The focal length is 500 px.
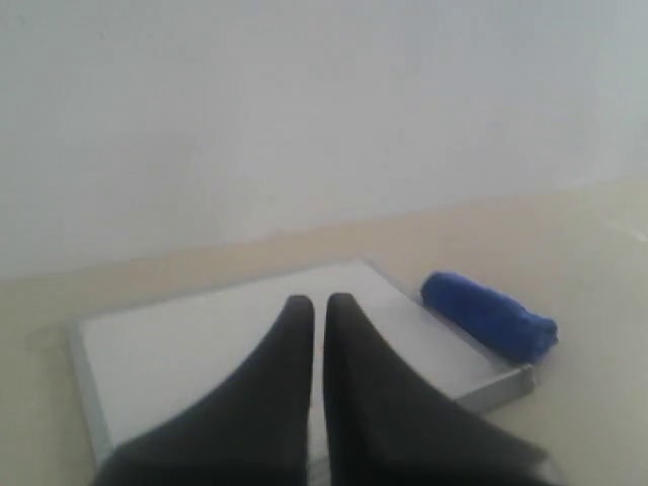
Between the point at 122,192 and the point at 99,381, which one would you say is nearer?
the point at 99,381

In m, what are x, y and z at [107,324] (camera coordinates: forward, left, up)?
(0.567, 0.242, -0.117)

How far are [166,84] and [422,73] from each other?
0.39 meters

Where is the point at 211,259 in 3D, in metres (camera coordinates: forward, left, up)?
(0.720, 0.160, -0.057)

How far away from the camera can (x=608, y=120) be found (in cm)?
105.5

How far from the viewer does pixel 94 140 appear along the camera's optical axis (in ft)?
1.95

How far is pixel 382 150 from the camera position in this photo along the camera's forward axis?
811mm

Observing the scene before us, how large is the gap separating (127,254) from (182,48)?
0.28m

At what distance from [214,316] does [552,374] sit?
1.250ft

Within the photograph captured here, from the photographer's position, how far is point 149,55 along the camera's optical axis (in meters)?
0.58

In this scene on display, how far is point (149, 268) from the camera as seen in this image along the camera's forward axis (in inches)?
27.06

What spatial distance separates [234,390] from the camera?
3.06 inches

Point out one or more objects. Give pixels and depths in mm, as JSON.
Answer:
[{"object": "blue cloth", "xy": [489, 315], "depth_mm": 575}, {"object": "whiteboard", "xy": [203, 344], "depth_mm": 543}]

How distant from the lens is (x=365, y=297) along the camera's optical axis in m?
0.66

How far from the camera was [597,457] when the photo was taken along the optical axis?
43.8 centimetres

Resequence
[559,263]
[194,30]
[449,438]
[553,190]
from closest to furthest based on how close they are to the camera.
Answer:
[449,438], [194,30], [559,263], [553,190]

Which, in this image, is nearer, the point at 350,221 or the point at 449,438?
the point at 449,438

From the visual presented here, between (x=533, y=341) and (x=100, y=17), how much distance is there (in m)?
0.58
